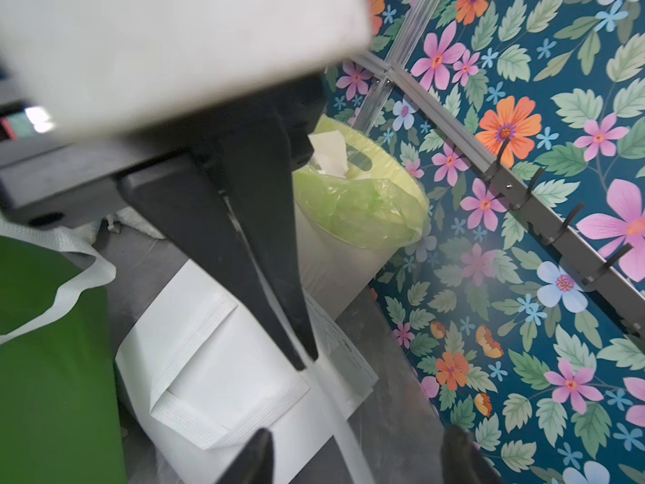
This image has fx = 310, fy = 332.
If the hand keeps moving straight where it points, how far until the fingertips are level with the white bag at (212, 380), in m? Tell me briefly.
Still 0.167 m.
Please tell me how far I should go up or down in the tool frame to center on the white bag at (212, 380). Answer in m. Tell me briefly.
Go 0.147 m down.
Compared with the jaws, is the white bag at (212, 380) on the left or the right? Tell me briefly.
Should be left.
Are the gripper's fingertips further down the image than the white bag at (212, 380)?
Yes.
